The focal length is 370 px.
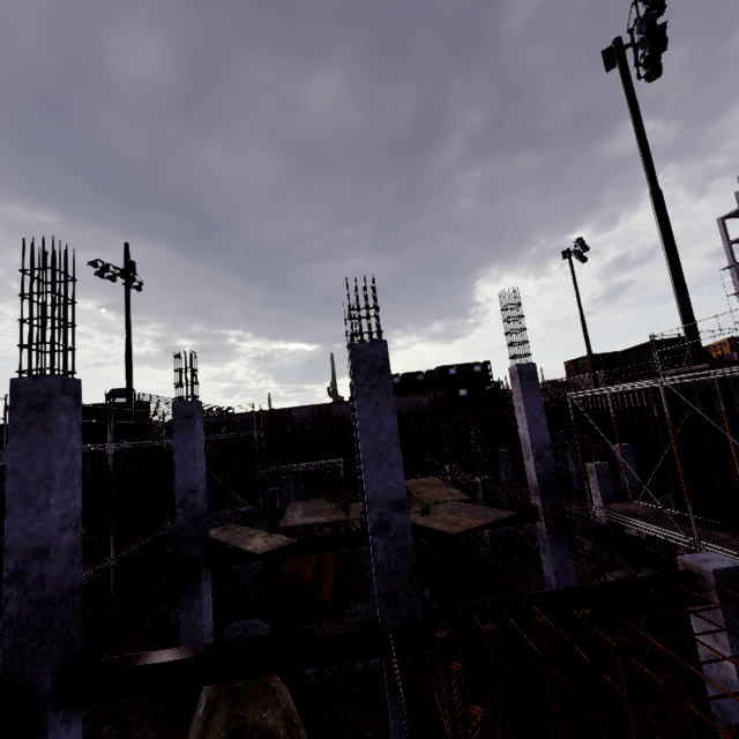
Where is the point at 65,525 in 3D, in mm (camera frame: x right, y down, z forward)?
(-4445, 2286, 5398)

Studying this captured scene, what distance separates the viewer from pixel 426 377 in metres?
43.5

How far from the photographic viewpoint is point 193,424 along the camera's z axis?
1030 cm

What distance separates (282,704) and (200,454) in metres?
6.17

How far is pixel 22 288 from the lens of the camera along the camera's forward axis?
571 centimetres

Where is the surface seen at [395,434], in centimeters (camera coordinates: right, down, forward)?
(39, 99, 559)

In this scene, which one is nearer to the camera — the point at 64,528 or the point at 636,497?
the point at 64,528

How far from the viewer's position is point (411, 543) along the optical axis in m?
5.36

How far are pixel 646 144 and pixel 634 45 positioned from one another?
3189 millimetres

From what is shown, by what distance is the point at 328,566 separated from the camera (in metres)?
17.8

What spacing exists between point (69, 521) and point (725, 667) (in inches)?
392

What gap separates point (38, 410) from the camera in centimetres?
538

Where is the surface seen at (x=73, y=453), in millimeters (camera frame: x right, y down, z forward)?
(-4575, 1293, 5707)

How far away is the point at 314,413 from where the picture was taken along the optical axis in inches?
1469

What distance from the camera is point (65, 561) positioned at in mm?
5328

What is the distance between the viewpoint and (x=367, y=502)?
213 inches

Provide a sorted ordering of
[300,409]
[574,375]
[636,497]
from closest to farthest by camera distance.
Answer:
[636,497] < [300,409] < [574,375]

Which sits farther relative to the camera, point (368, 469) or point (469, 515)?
point (469, 515)

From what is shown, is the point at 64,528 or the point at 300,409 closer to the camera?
the point at 64,528

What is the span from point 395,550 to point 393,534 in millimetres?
222

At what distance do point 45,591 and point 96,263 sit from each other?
799 inches

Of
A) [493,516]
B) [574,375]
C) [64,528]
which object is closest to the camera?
[64,528]

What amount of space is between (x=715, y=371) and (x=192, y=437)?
1270 cm
